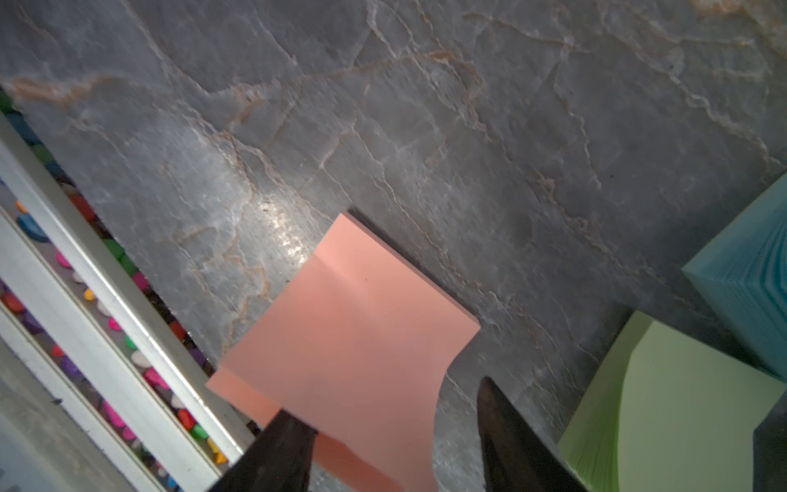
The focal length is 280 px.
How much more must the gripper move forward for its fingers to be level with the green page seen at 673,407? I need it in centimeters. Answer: 2.1
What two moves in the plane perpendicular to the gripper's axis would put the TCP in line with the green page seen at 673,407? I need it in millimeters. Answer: right by 129 and down by 35
